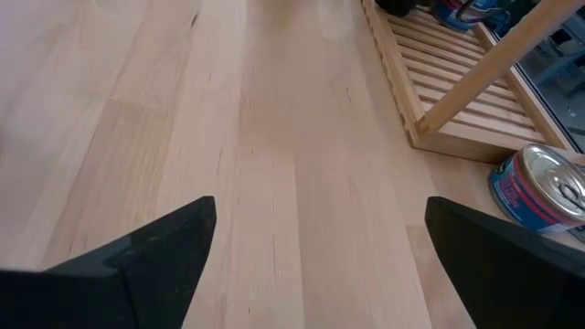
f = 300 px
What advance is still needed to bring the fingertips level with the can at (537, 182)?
0.145 metres
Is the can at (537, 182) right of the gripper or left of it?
Right
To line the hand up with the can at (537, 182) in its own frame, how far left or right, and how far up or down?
Right by 0.208 metres; down by 0.052 metres
